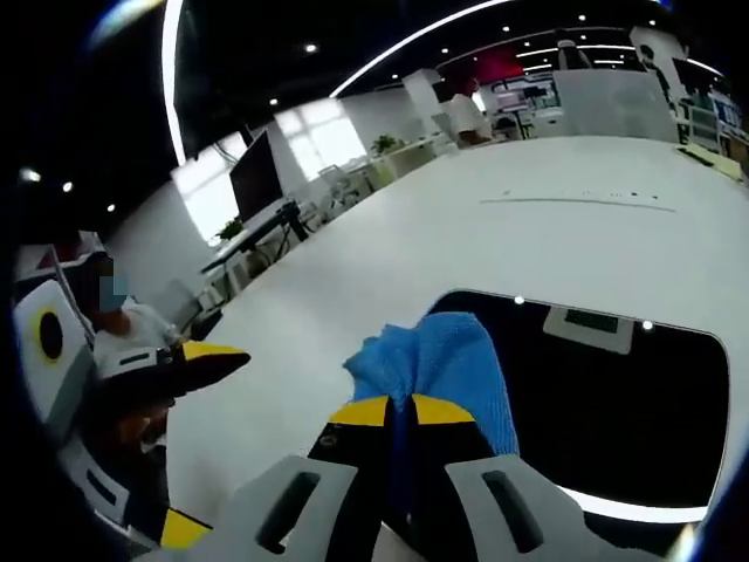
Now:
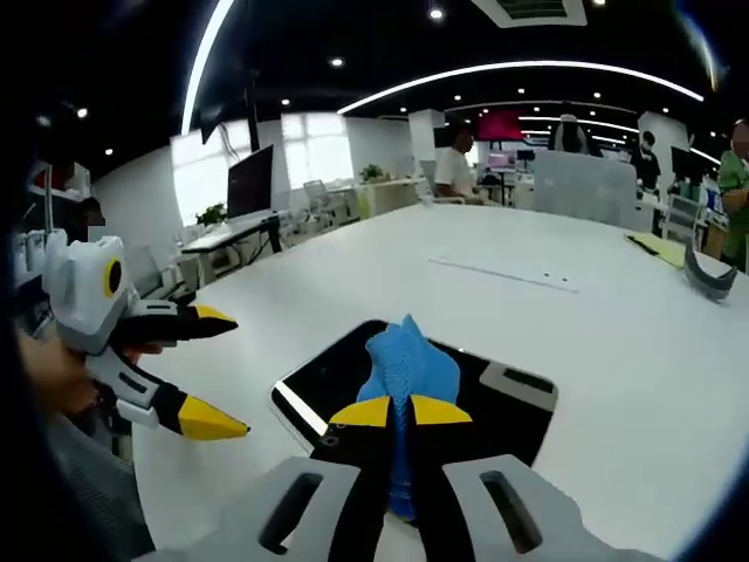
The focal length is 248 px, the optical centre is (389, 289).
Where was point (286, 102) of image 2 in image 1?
[274, 102]
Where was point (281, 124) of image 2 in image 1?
[277, 124]
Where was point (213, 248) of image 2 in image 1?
[227, 256]
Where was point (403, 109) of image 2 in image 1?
[394, 76]
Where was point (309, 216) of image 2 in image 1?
[334, 201]
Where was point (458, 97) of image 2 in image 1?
[445, 50]
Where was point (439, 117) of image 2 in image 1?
[433, 74]
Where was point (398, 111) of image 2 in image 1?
[390, 79]
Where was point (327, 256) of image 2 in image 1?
[358, 230]
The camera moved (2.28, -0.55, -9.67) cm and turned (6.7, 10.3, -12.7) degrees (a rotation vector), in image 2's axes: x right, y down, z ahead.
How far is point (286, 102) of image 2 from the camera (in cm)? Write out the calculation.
Match in image 1: (274, 102)
Lens distortion: too large to triangulate
Depth by eye ≈ 340.8 cm
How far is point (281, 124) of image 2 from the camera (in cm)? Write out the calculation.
Match in image 1: (277, 124)
Lens distortion: too large to triangulate
Depth by eye ≈ 370.4 cm
